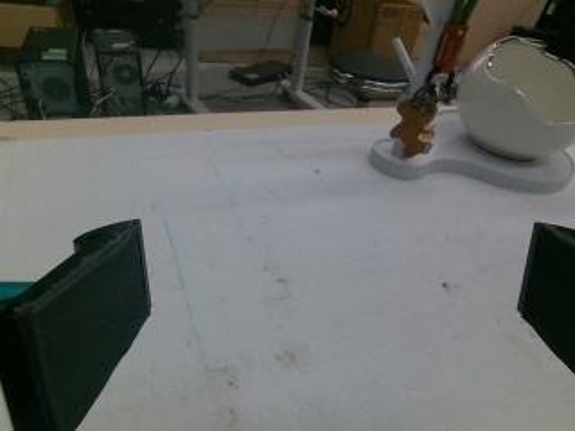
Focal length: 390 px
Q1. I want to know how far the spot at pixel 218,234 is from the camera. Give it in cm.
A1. About 28.0 cm.

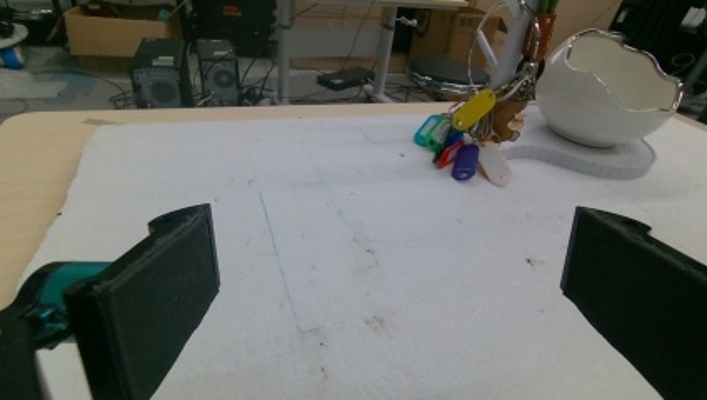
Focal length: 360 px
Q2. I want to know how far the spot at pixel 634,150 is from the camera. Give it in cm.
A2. About 40.8 cm.

